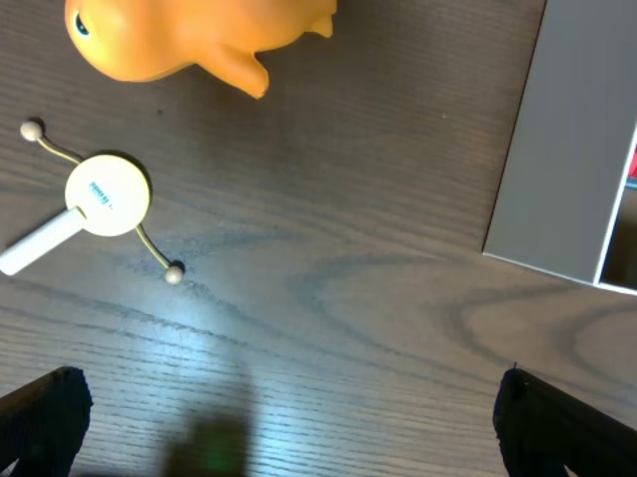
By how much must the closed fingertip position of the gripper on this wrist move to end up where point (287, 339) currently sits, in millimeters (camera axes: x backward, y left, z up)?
(-205, 14, -37)

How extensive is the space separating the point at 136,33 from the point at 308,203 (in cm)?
14.2

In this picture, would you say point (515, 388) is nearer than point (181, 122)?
Yes

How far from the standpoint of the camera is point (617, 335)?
0.351 meters

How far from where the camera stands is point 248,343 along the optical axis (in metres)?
0.295

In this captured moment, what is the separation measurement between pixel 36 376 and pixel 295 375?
174mm

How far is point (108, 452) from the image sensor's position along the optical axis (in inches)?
11.27

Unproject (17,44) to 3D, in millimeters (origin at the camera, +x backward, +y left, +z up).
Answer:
(-244, 181, 117)

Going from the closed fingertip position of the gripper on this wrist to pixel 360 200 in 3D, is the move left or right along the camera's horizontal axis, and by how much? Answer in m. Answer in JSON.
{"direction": "right", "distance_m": 0.036}

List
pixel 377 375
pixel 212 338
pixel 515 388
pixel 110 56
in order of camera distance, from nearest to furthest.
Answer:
1. pixel 515 388
2. pixel 110 56
3. pixel 212 338
4. pixel 377 375

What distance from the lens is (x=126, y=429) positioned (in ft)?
0.941

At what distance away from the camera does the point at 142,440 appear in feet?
0.950

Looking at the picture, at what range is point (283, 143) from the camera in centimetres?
28.2

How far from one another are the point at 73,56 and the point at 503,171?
0.965 ft

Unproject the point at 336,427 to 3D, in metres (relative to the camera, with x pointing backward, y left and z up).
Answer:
(-0.316, -0.013, -0.138)

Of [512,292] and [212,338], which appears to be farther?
[512,292]

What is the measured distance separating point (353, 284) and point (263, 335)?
0.237 ft

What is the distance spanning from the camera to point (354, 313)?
30.7cm

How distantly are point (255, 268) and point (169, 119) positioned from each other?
0.111 metres

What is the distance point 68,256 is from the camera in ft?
0.870

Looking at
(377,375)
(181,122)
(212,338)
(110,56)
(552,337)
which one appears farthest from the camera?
(552,337)

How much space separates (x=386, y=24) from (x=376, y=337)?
0.213 metres

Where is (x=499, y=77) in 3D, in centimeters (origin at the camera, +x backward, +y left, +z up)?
(-30.5, -12.4, 11.1)

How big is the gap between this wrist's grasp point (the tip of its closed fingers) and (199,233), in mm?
201

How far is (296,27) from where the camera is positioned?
0.228 meters

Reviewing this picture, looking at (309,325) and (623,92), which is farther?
(309,325)

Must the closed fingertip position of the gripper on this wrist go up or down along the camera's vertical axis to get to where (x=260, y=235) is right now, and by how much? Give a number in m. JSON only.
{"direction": "up", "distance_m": 0.036}
